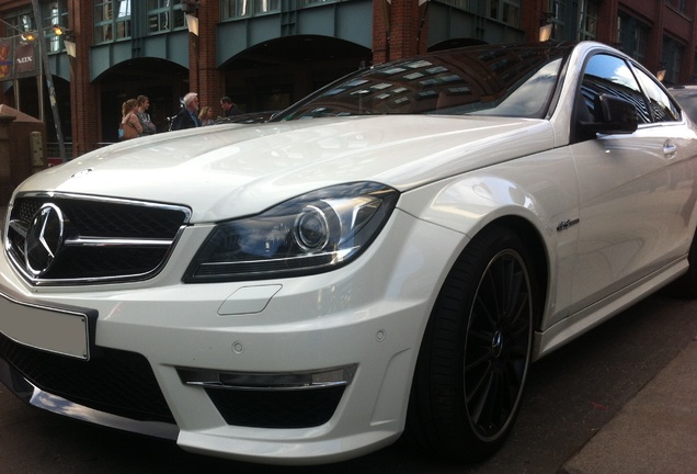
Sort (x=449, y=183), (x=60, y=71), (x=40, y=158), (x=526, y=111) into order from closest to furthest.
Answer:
(x=449, y=183) → (x=526, y=111) → (x=40, y=158) → (x=60, y=71)

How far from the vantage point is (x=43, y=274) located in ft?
7.21

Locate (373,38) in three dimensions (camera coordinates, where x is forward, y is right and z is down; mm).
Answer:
(16484, 633, -5078)

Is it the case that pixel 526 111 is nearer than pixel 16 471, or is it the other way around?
pixel 16 471

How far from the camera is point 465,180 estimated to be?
2250 mm

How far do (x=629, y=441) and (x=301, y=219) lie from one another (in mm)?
1600

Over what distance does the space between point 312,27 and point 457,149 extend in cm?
1661

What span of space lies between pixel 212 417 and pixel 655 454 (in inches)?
65.8

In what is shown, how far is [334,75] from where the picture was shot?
23.0 metres

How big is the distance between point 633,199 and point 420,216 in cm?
171

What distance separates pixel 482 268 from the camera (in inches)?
86.0

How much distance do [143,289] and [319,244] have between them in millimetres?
561

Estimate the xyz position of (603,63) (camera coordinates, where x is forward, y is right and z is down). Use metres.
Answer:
(3.54, 1.40, -0.96)

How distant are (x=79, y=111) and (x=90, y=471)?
1044 inches

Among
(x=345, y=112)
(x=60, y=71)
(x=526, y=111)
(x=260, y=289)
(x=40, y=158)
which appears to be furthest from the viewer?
(x=60, y=71)

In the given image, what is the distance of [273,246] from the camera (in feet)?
6.26

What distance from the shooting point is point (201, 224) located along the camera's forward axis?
6.40 ft

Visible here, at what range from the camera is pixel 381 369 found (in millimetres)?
1896

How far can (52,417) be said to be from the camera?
9.09ft

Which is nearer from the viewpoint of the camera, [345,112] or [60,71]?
[345,112]

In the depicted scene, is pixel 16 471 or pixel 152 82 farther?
pixel 152 82

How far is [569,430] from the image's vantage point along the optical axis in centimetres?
266

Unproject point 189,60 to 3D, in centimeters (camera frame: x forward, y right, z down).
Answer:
(2164, -537, -593)
